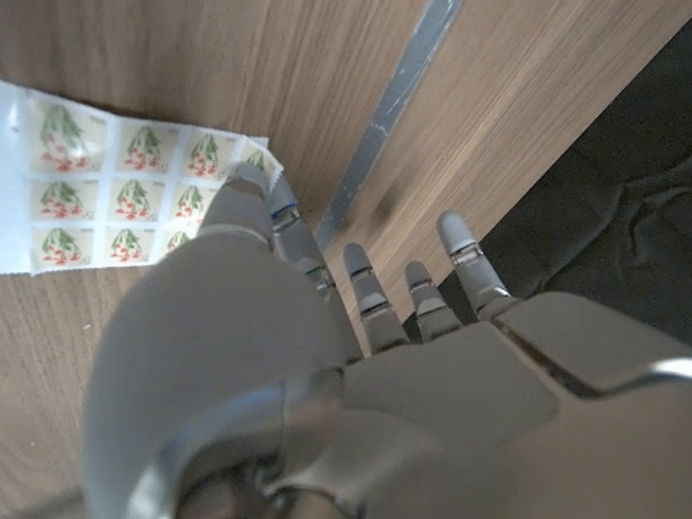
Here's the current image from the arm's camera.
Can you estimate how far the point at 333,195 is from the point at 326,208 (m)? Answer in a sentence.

The point at 326,208 and the point at 333,195 sit about 0.008 metres from each other.

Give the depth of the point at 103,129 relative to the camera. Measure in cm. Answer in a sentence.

The point at 103,129 lies at roughly 9.3 centimetres from the camera.

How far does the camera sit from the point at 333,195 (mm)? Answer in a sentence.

The distance from the camera to the point at 333,195 is 162 millimetres.

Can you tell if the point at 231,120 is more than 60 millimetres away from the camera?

yes

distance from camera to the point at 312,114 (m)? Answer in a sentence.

In camera coordinates, the point at 312,114 has a depth of 0.125 metres.

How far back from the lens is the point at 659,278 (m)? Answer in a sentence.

The point at 659,278 lies at roughly 0.305 metres from the camera.

